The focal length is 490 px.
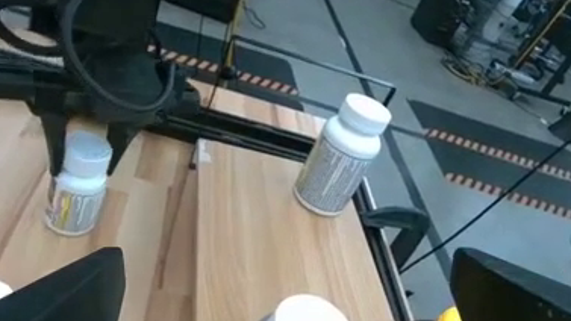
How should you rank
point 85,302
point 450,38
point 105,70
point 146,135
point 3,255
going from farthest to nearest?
point 450,38, point 146,135, point 3,255, point 105,70, point 85,302

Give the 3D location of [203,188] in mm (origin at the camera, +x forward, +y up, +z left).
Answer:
(529, -31, 89)

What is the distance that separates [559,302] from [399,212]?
57.8cm

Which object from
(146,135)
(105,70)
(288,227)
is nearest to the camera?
(105,70)

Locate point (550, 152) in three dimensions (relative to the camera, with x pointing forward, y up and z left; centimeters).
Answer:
(375.1, 5.5, -192.7)

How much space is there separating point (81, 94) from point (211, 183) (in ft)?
0.633

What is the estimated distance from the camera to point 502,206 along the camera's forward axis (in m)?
2.795

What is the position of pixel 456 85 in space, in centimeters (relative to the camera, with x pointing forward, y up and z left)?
(423.5, 61.6, -140.8)

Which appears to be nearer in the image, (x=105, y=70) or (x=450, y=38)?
(x=105, y=70)

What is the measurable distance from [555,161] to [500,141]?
17.21 inches

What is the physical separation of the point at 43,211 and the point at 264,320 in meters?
0.299

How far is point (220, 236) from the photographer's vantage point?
480 mm

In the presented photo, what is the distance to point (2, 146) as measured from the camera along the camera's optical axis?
0.525 metres

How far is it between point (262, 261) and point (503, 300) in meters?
0.398

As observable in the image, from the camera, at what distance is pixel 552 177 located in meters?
3.361

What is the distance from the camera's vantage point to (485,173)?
305.3 cm

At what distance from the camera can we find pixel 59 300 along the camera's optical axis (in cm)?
7.4

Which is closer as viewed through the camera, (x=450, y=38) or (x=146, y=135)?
(x=146, y=135)

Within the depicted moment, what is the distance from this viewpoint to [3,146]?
52.6cm

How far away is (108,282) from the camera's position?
0.092 metres

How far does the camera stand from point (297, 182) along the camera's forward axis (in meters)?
0.580

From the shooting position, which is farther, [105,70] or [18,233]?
[18,233]

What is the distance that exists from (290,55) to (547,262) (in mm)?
1941
